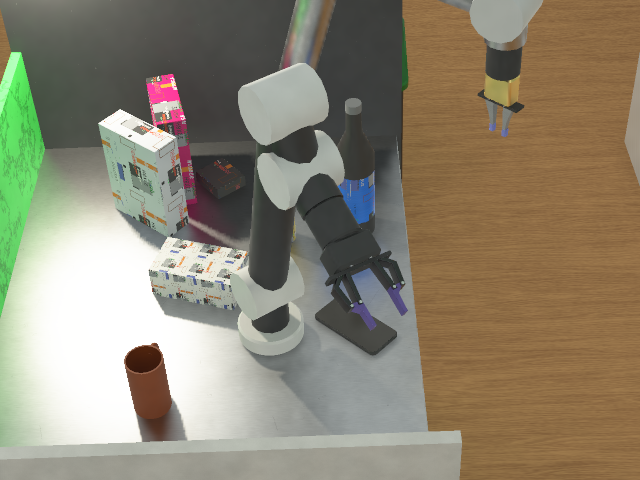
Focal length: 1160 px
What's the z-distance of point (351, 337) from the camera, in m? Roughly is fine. Approx. 2.1 meters
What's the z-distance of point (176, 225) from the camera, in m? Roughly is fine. Approx. 2.3 meters
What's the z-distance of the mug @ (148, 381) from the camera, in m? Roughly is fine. Approx. 1.9 meters
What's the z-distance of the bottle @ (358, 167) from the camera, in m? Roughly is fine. Approx. 2.2 meters
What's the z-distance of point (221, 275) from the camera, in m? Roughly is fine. Approx. 2.1 meters
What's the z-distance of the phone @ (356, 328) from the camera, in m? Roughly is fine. Approx. 2.1 meters
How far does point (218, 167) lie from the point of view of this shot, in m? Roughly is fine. Approx. 2.4 meters
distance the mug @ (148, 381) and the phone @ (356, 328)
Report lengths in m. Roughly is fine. Approx. 0.4 meters
